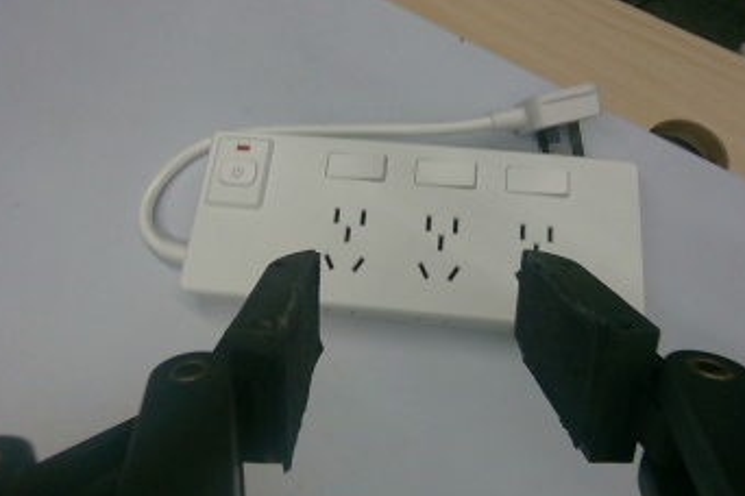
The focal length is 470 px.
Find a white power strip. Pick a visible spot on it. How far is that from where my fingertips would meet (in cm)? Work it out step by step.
Where the fingertips would meet: at (413, 294), depth ~ 11.2 cm
White power strip: at (419, 216), depth ~ 22.3 cm
Forward = object depth - fingertip depth = 22.3 - 11.2 = 11.1 cm
Right of the fingertips ~ 1.2 cm
Down from the fingertips ~ -2.9 cm
Straight-line distance = sqrt(forward**2 + right**2 + down**2) = sqrt(11.1**2 + 1.2**2 + (-2.9)**2) = 11.5 cm
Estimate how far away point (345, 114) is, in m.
0.27
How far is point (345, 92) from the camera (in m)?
0.28
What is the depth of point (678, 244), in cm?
23.7
